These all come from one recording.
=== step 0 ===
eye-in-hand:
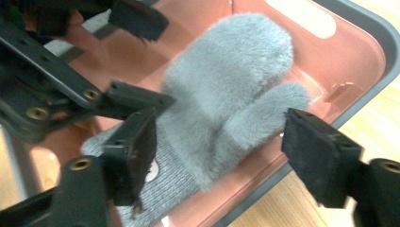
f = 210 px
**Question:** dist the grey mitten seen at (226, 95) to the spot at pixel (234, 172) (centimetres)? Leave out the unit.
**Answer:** 8.2

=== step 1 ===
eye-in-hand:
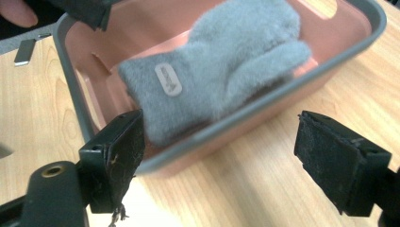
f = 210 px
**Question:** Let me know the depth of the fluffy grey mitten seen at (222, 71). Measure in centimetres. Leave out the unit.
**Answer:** 19.0

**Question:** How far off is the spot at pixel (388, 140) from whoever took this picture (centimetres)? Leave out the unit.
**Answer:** 21.5

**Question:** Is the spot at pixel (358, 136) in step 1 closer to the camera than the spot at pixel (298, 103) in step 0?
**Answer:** Yes

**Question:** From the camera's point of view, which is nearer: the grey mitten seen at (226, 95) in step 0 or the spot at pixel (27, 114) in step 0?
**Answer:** spot at pixel (27, 114) in step 0

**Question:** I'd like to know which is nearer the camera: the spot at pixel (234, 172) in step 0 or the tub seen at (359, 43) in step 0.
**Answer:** tub seen at (359, 43) in step 0

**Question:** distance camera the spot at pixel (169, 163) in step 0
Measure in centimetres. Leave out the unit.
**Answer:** 15.4

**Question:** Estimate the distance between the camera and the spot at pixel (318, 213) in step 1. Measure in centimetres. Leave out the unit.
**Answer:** 19.0

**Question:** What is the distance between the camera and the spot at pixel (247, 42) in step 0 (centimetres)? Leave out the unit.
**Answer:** 17.8

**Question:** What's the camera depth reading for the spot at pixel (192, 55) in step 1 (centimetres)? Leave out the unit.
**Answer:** 19.8

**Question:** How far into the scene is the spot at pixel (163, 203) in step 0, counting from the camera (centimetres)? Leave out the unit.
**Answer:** 14.7

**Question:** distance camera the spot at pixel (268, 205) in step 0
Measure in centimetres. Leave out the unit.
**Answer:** 18.8

